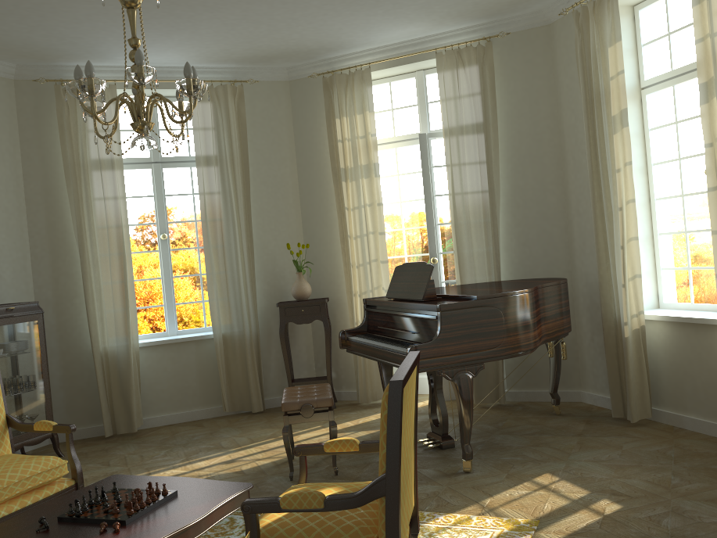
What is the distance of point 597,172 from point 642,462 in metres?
2.34

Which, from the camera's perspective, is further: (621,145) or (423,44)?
(423,44)

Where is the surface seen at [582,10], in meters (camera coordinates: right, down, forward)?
(1.83, -2.12, 5.62)

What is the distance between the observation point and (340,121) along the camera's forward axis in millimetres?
7069

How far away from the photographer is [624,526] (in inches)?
141

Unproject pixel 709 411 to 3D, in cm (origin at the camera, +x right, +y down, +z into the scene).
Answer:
(255, 104, 499)

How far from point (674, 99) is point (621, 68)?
54 cm

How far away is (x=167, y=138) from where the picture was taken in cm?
742

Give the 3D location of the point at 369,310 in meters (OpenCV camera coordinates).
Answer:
(0.09, 0.35, 5.82)

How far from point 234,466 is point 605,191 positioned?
366 centimetres

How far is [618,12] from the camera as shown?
523 cm

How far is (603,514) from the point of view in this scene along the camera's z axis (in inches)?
148

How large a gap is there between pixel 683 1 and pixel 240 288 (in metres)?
4.71

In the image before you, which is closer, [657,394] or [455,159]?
[657,394]

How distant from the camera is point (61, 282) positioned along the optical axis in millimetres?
6763

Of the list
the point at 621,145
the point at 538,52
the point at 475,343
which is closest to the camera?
the point at 475,343

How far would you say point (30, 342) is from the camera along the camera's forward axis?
597 cm

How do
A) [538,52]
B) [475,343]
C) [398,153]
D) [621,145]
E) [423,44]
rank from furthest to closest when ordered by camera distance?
[398,153] → [423,44] → [538,52] → [621,145] → [475,343]

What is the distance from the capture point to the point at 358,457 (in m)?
5.27

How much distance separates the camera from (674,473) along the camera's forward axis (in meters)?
4.28

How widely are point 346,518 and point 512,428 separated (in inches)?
136

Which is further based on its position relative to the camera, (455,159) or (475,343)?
(455,159)

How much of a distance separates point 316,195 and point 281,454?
2.98m
